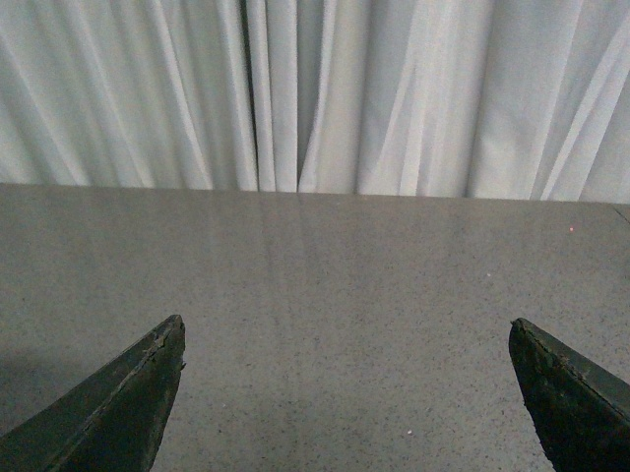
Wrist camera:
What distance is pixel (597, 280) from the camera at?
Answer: 46.3 centimetres
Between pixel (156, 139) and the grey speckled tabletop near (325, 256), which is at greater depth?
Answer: pixel (156, 139)
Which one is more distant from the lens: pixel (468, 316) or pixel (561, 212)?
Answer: pixel (561, 212)
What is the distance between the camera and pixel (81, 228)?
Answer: 61.0 centimetres
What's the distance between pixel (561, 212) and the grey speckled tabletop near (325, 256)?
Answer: 38.0 centimetres
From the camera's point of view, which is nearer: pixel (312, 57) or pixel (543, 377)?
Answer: pixel (543, 377)
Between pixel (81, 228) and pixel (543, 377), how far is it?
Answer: 67.2 centimetres
